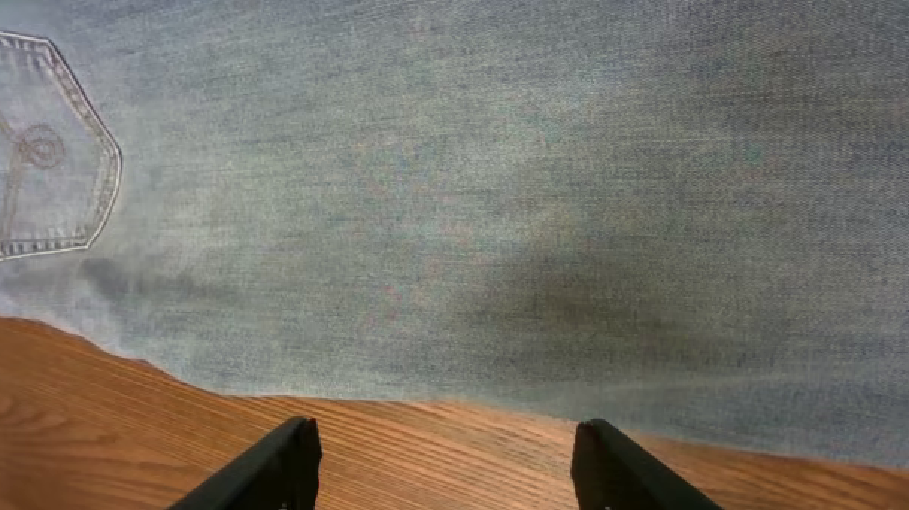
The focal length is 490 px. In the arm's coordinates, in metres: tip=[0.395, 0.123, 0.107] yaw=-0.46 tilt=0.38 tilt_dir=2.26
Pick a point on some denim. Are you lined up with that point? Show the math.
Denim: pixel (554, 208)
Going straight down, the gripper lands at: (542, 279)
Error right in the image ≈ 0.003 m
Error up in the image ≈ 0.030 m
Image right, in the arm's axes = (cos(yaw), sin(yaw)) = (cos(-0.46), sin(-0.46)) = (0.896, -0.444)
Image up, in the arm's axes = (-sin(yaw), cos(yaw)) = (0.444, 0.896)
Move = error right × image right + error up × image up = 0.003 × (0.896, -0.444) + 0.030 × (0.444, 0.896) = (0.016, 0.026) m
Target = tip + move = (0.395, 0.123) + (0.016, 0.026) = (0.411, 0.149) m
Distance to move = √(0.016² + 0.026²) = 0.031 m
Lined up (within 0.02 m)? 0.031 ≥ 0.02, so no
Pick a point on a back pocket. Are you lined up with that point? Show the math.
Back pocket: pixel (47, 155)
Going straight down, the gripper lands at: (542, 279)
Error right in the image ≈ -0.294 m
Error up in the image ≈ 0.044 m
Image right, in the arm's axes = (cos(yaw), sin(yaw)) = (cos(-0.46), sin(-0.46)) = (0.896, -0.444)
Image up, in the arm's axes = (-sin(yaw), cos(yaw)) = (0.444, 0.896)
Move = error right × image right + error up × image up = -0.294 × (0.896, -0.444) + 0.044 × (0.444, 0.896) = (-0.244, 0.170) m
Target = tip + move = (0.395, 0.123) + (-0.244, 0.170) = (0.151, 0.293) m
Distance to move = √((-0.244)² + 0.170²) = 0.297 m
Lined up (within 0.02 m)? 0.297 ≥ 0.02, so no
